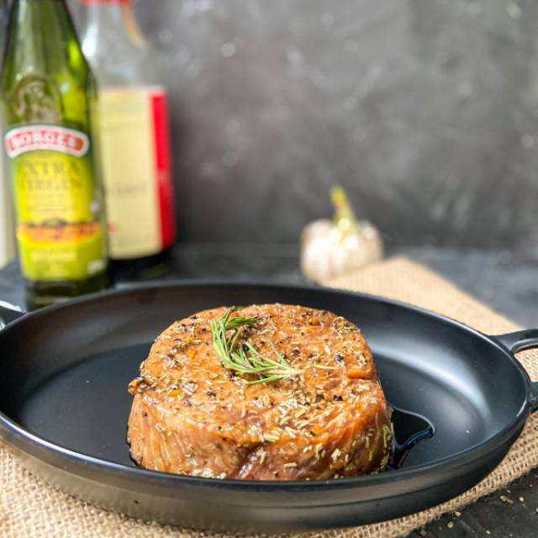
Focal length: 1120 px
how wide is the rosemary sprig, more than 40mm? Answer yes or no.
no
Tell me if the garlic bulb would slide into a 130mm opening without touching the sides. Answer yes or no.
yes
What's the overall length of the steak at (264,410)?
about 105mm
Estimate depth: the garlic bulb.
about 717mm
